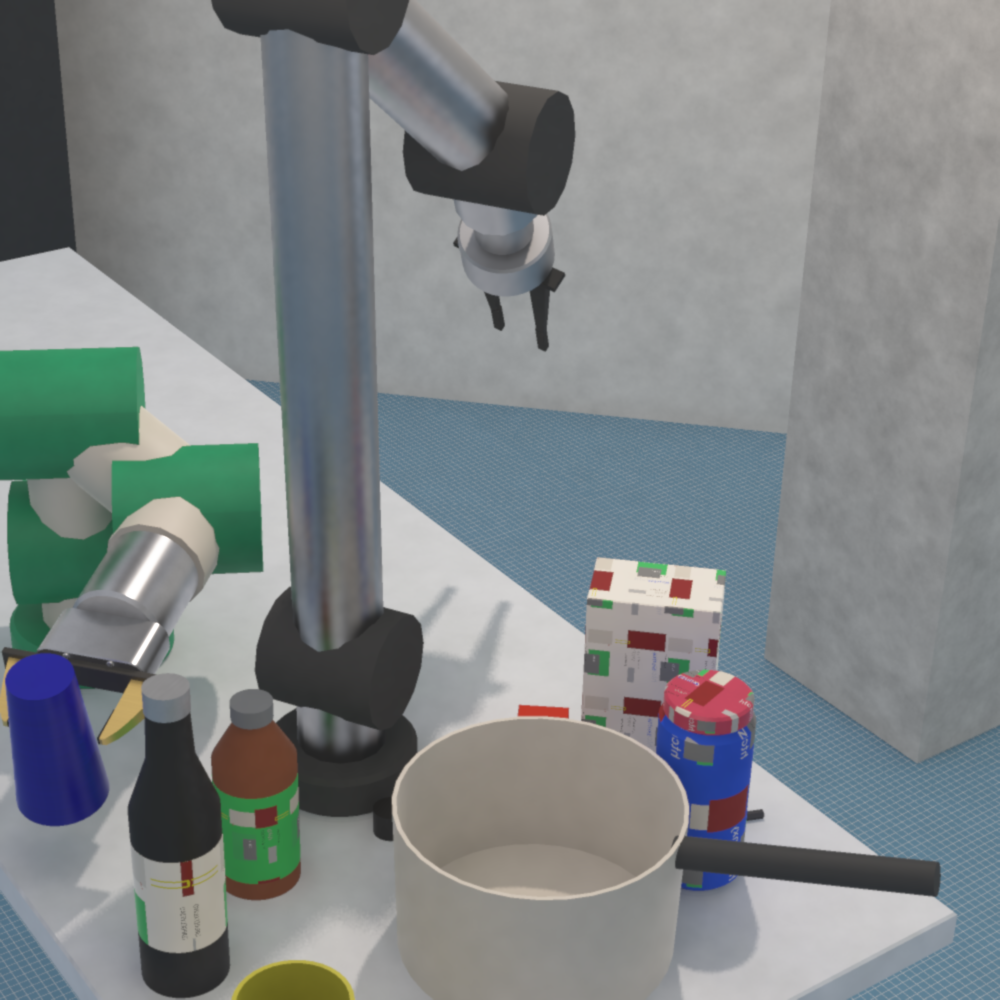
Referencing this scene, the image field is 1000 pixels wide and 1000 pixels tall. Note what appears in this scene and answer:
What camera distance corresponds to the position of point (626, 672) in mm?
1488

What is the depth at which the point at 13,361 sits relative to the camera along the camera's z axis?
1.530m

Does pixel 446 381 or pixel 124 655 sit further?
pixel 446 381

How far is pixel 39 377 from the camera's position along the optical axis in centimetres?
152.1

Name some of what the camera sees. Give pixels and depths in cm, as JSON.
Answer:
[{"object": "pot", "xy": [567, 840], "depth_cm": 146.5}]

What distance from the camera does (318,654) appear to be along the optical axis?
57.23 inches

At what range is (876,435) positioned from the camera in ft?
8.808

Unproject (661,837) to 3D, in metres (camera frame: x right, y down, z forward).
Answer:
(0.114, 0.238, 1.396)

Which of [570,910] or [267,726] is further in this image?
[267,726]

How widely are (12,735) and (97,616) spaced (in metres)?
0.127

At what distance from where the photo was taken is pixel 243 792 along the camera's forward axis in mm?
1369

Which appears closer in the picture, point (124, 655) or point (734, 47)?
point (124, 655)

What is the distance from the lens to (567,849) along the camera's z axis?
146.6 cm

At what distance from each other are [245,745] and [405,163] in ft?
1.401

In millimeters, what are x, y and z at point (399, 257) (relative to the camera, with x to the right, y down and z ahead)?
(-186, -449, 3672)

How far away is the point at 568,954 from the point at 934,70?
1494 millimetres

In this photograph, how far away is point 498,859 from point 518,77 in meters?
2.249

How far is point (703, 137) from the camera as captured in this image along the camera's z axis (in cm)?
345.8
